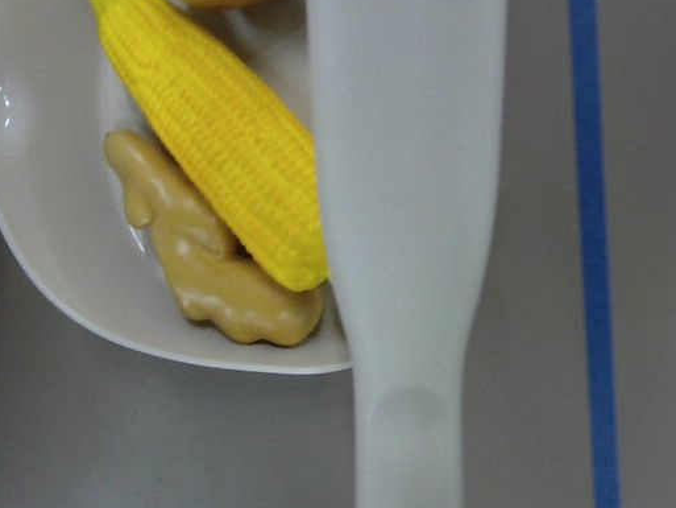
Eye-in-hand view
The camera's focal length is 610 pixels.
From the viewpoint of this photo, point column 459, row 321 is 117 mm away.
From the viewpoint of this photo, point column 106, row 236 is 269 mm away.
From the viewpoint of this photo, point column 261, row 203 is 220 mm away.
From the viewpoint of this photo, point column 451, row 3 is 106 mm away.
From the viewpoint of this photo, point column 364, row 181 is 111 mm away.
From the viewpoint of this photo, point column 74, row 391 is 347 mm away.
